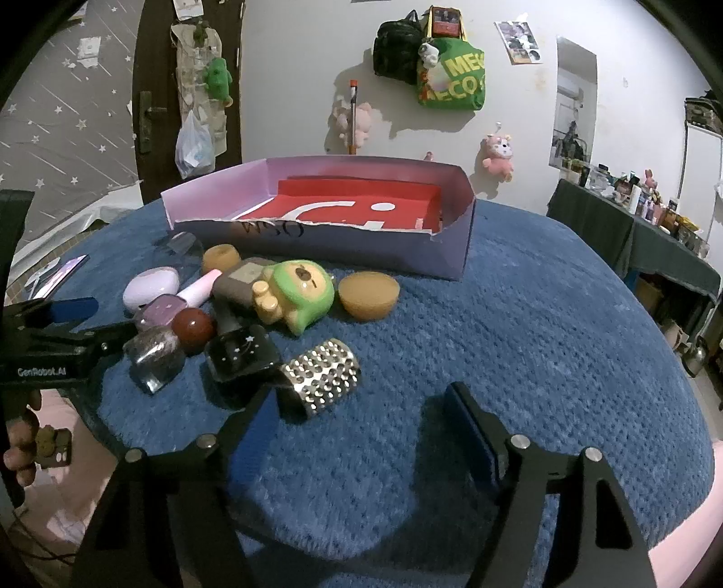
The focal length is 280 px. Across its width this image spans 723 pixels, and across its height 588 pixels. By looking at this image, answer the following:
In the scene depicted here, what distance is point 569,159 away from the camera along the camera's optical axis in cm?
104.5

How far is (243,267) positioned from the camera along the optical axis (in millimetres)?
187

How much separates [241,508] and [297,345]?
0.301 feet

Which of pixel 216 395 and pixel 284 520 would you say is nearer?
pixel 284 520

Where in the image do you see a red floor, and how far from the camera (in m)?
(361, 199), 0.379 m

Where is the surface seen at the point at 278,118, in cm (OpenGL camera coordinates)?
(-45.9, 107.9, -119.7)

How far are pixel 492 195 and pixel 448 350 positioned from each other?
1.496 m

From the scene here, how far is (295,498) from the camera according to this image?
0.085 metres

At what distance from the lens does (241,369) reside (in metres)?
0.111

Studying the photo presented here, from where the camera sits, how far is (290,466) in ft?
0.315

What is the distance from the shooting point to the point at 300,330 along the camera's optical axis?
0.151 meters

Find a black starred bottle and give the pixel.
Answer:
(242, 358)

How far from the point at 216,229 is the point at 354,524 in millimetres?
248

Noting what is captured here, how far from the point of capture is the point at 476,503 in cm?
8.2

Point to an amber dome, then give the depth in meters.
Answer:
(368, 296), 0.162 meters

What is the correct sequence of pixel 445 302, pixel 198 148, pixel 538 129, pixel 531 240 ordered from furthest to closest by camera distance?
pixel 538 129, pixel 198 148, pixel 531 240, pixel 445 302

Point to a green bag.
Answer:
(452, 75)

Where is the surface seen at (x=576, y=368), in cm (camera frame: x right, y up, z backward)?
(13.5, -3.4, -13.4)

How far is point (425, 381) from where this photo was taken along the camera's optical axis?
0.132 m

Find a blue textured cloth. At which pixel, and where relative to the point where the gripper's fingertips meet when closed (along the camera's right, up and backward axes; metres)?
[565,344], offset (0.137, 0.016, -0.021)

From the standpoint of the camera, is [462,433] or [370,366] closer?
[462,433]

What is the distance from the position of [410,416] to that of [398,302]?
0.087 m

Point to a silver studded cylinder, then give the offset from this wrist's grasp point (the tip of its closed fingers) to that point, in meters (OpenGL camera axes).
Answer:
(323, 376), offset (-0.017, 0.011, 0.018)
